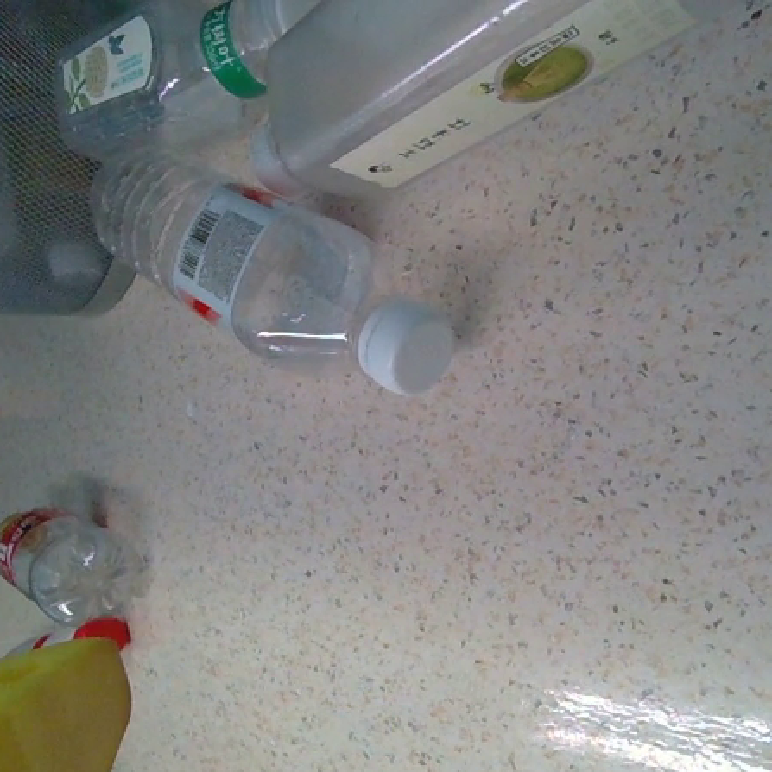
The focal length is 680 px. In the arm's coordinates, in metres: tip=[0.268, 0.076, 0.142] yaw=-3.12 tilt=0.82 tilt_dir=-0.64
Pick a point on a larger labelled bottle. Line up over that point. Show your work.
Larger labelled bottle: pixel (387, 87)
Going straight down, the gripper lands at: (755, 542)
Gap right in the picture ≈ -0.090 m
Gap up in the picture ≈ 0.140 m
Picture right, in the arm's axes = (cos(yaw), sin(yaw)) = (cos(-3.12), sin(-3.12)) = (-1.000, -0.022)
Picture up, in the arm's axes = (-sin(yaw), cos(yaw)) = (0.022, -1.000)
Move = gap right × picture right + gap up × picture up = -0.090 × (-1.000, -0.022) + 0.140 × (0.022, -1.000) = (0.093, -0.138) m
Goal = tip + move = (0.268, 0.076) + (0.093, -0.138) = (0.361, -0.062) m
Length of the move = √(0.093² + (-0.138)²) = 0.166 m
Lined up before moving (within 0.02 m)? 0.166 ≥ 0.02, so no
